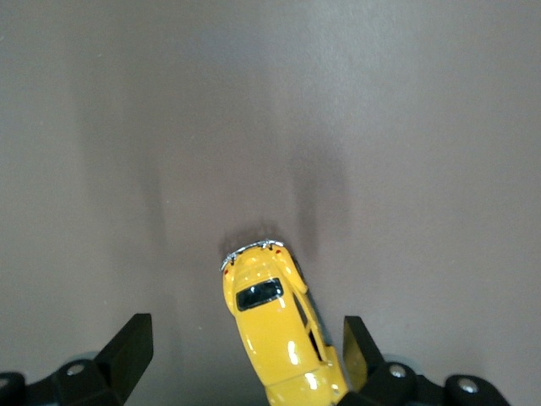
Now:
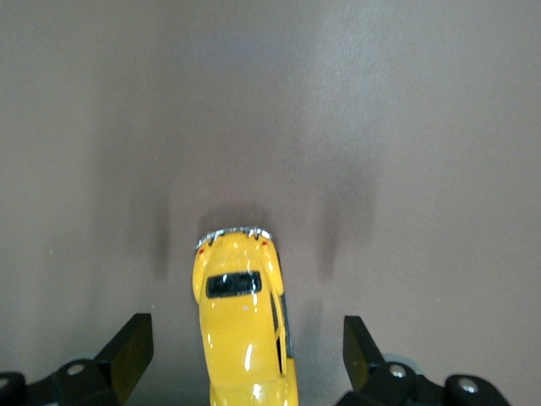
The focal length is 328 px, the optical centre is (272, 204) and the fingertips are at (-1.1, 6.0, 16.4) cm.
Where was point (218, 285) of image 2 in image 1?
[248, 297]
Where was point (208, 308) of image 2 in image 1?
[243, 319]
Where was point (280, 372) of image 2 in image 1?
[319, 361]
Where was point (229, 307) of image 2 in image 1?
[260, 315]
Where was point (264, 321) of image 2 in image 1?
[292, 320]
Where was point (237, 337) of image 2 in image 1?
[274, 339]
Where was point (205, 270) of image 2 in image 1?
[233, 287]
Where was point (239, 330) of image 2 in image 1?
[273, 332]
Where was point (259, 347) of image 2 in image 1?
[294, 343]
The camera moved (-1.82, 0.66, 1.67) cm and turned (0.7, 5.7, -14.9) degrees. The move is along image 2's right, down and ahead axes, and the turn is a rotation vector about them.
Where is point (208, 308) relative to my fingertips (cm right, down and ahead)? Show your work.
Same point in image 1: (243, 319)
Lens distortion: small
Corrected for the turn = (243, 319) rotated by (-0.7, -5.7, 14.9) degrees = (180, 310)
Parallax in x = 180 - 208 = -28 px
Pixels from centre = 180 - 272 = -92 px
Depth = (focal length × move right - pixels from centre × move ahead) / parallax = (328 × (-1.82) - (-92) × 1.67) / (-28) = (-596.96 - (-153.64)) / (-28) = -443.32 / (-28) = 15.8 cm
Right of the camera = (x - centre x) × depth / focal length = (208 - 272) × 15.8 / 328 = -3.1 cm
Down from the camera = (y - centre y) × depth / focal length = (308 - 204) × 15.8 / 328 = 5.0 cm
Offset = (right, down, depth) - fingertips = (-3.1, 5.0, 15.8) - (-1.1, 6.0, 16.4) = (-2.0, -1.0, -0.6) cm
Between the fingers? maybe
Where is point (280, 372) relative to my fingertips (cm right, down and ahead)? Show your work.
Same point in image 1: (319, 361)
Lens distortion: small
Corrected for the turn = (319, 361) rotated by (-0.7, -5.7, 14.9) degrees = (244, 368)
Parallax in x = 244 - 280 = -36 px
Pixels from centre = 244 - 272 = -28 px
Depth = (focal length × move right - pixels from centre × move ahead) / parallax = (328 × (-1.82) - (-28) × 1.67) / (-36) = (-596.96 - (-46.76)) / (-36) = -550.2 / (-36) = 15.3 cm
Right of the camera = (x - centre x) × depth / focal length = (280 - 272) × 15.3 / 328 = 0.4 cm
Down from the camera = (y - centre y) × depth / focal length = (372 - 204) × 15.3 / 328 = 7.8 cm
Offset = (right, down, depth) - fingertips = (0.4, 7.8, 15.3) - (-1.1, 6.0, 16.4) = (1.5, 1.8, -1.1) cm
Between the fingers? no
